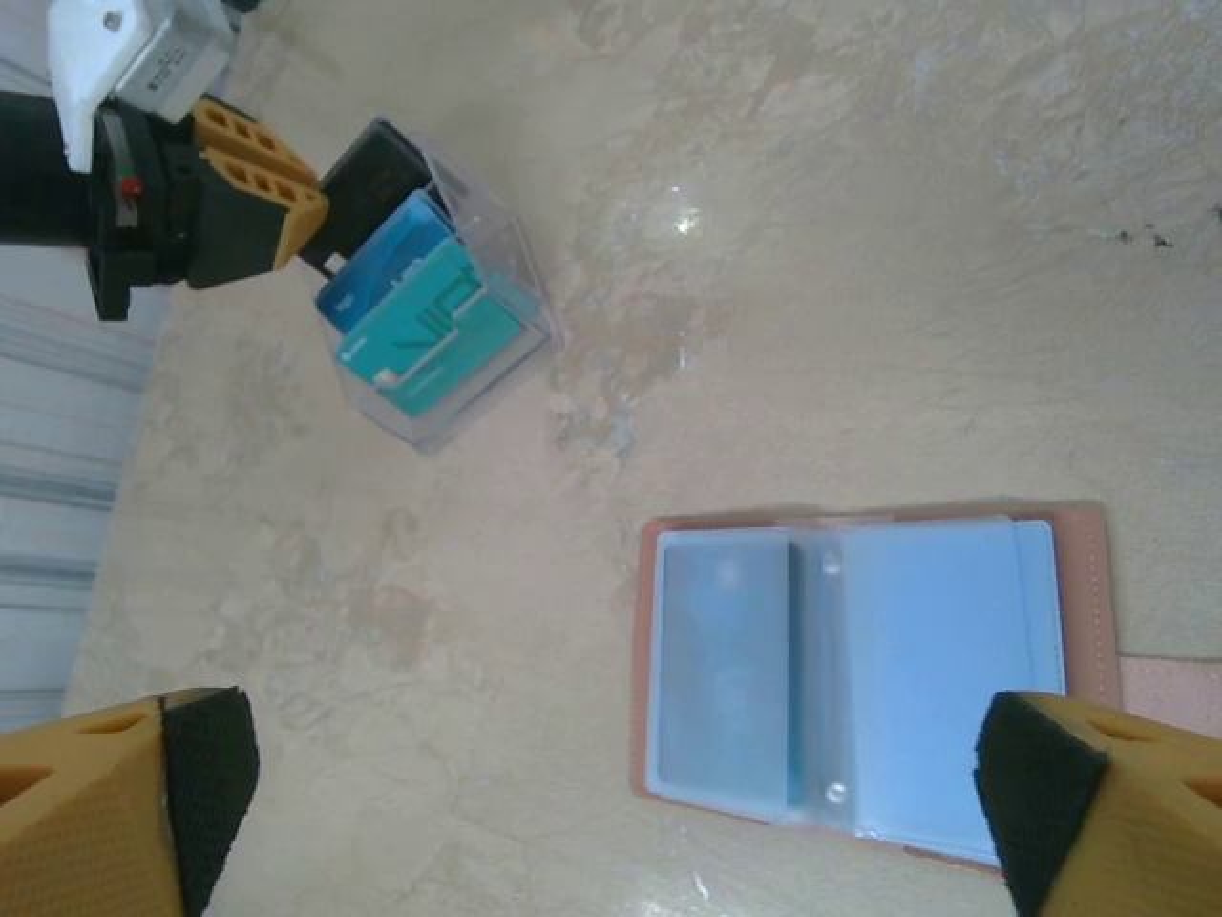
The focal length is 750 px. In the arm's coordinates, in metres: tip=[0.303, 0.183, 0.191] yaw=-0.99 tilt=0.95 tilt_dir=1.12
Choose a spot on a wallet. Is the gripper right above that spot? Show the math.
Wallet: pixel (825, 658)
Where the gripper would land: (946, 707)
Offset right in the image ≈ -0.036 m
Offset up in the image ≈ 0.016 m
Image right, in the arm's axes = (cos(yaw), sin(yaw)) = (cos(-0.99), sin(-0.99)) = (0.549, -0.836)
Image up, in the arm's axes = (-sin(yaw), cos(yaw)) = (0.836, 0.549)
Move = offset right × image right + offset up × image up = -0.036 × (0.549, -0.836) + 0.016 × (0.836, 0.549) = (-0.006, 0.039) m
Goal = tip + move = (0.303, 0.183) + (-0.006, 0.039) = (0.297, 0.222) m
Distance to move = √((-0.006)² + 0.039²) = 0.039 m
Lined up (within 0.02 m)? 0.039 ≥ 0.02, so no
